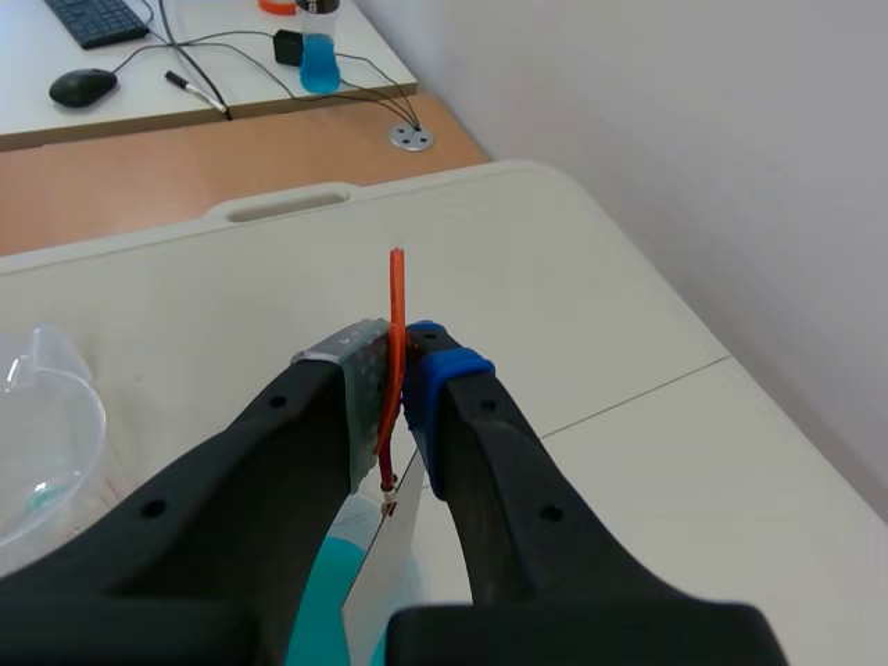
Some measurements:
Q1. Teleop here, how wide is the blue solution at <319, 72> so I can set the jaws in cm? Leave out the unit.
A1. 5.7

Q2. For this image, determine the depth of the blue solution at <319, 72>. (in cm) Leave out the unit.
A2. 89.6

